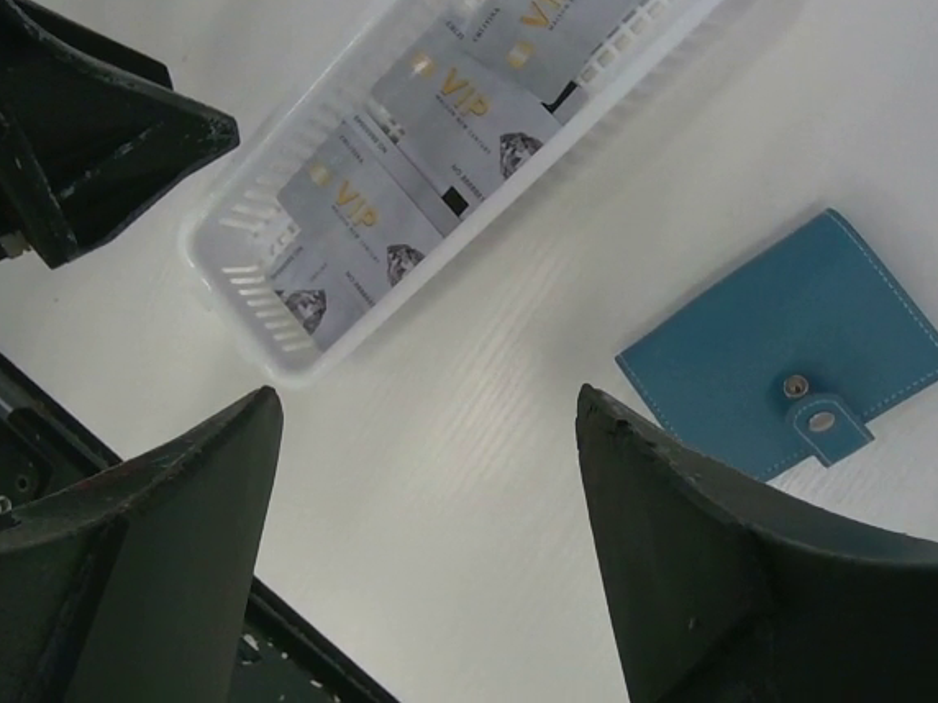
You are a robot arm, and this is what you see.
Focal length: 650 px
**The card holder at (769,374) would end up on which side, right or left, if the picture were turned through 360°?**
Right

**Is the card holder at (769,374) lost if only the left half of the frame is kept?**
Yes

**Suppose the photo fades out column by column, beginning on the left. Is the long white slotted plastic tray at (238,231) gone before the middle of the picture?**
Yes

